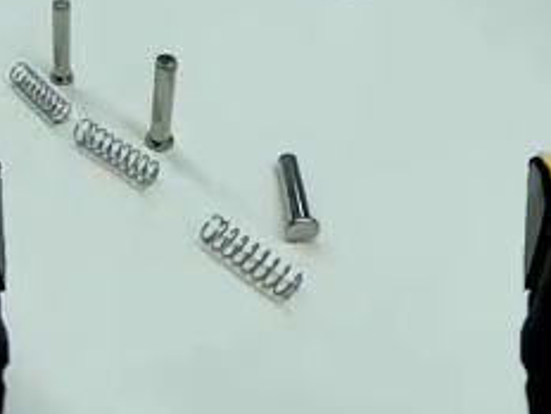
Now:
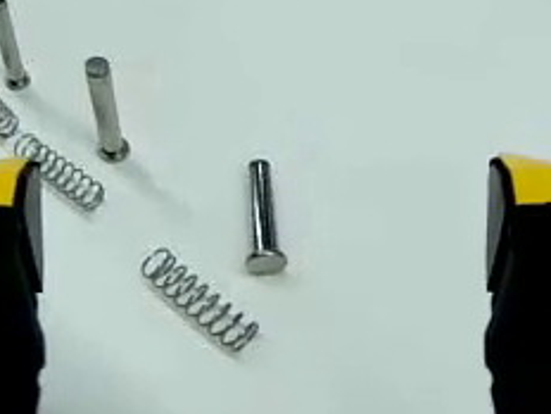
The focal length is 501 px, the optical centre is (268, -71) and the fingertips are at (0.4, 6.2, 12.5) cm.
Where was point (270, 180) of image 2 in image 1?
[299, 171]
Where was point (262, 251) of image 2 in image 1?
[299, 219]
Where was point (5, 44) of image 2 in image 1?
[59, 42]
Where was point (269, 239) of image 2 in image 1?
[306, 211]
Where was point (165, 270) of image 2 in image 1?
[221, 232]
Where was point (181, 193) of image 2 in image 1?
[221, 178]
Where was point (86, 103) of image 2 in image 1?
[146, 95]
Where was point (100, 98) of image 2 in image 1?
[160, 92]
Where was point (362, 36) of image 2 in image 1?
[361, 71]
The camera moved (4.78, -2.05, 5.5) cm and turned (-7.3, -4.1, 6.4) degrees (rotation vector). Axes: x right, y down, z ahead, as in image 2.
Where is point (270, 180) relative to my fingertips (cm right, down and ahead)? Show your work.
Same point in image 1: (299, 171)
Lens distortion: large, but it mostly cancels out here
Corrected for the turn = (299, 171) rotated by (7.3, 4.1, -6.4) degrees = (355, 92)
Disparity in y = 92 - 180 = -88 px
Pixels from centre = 92 - (-71) = 163 px
Depth = (focal length · move down - pixels from centre · move ahead) / disparity = (501 · (-2.05) - 163 · 5.5) / (-88) = (-1027.05 - 896.5) / (-88) = -1923.55 / (-88) = 21.9 cm
Right of the camera ≈ 0.1 cm
Down from the camera ≈ 12.0 cm
From the fingertips = (right, down, depth) - fingertips = (0.1, 12.0, 21.9) - (0.4, 6.2, 12.5) = (-0.3, 5.8, 9.4) cm
Is that point where the fingertips would close? no
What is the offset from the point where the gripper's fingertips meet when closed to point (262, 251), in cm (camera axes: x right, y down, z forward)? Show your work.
Same point in image 1: (299, 219)
Lens distortion: too large to triangulate
Estimated depth ≈ 17.0 cm
Right of the camera ≈ -0.2 cm
Down from the camera ≈ 12.8 cm
From the fingertips = (right, down, depth) - fingertips = (-0.2, 12.8, 17.0) - (0.4, 6.2, 12.5) = (-0.6, 6.6, 4.5) cm
Is that point where the fingertips would close? no
